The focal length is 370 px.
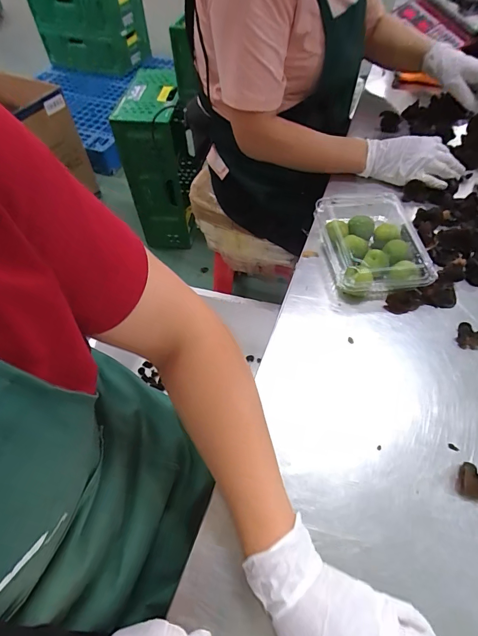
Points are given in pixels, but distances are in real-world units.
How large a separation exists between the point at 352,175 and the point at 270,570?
24.65 inches

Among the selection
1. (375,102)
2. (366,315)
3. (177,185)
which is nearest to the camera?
(366,315)

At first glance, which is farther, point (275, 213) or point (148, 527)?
point (275, 213)

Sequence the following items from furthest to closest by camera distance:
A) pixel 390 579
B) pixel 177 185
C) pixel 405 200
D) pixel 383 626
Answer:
pixel 177 185 → pixel 405 200 → pixel 390 579 → pixel 383 626

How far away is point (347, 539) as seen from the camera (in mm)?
346

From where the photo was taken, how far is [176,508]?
396 mm

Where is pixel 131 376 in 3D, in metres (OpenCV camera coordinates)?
(-0.133, 0.073, 0.459)

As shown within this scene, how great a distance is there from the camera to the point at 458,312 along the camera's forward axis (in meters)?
0.49

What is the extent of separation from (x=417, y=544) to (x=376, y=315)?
0.26 m

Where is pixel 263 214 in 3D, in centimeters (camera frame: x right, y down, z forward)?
(5.5, -23.5, 83.8)

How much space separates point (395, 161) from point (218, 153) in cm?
40.3

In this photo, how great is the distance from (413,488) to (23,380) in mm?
368

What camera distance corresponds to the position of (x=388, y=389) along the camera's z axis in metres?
0.44

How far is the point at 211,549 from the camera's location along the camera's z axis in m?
0.35

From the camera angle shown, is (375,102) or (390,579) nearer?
(390,579)

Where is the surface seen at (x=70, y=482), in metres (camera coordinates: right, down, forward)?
(-0.119, 0.117, 0.261)

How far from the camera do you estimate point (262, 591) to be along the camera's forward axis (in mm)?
289

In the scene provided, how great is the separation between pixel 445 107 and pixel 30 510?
0.96 metres

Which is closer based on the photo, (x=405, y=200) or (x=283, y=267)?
(x=405, y=200)

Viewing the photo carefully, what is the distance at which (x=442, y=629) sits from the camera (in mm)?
311

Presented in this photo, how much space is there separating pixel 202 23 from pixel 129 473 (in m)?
0.71

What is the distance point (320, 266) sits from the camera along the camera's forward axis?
546 millimetres

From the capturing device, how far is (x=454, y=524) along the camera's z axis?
35.5cm
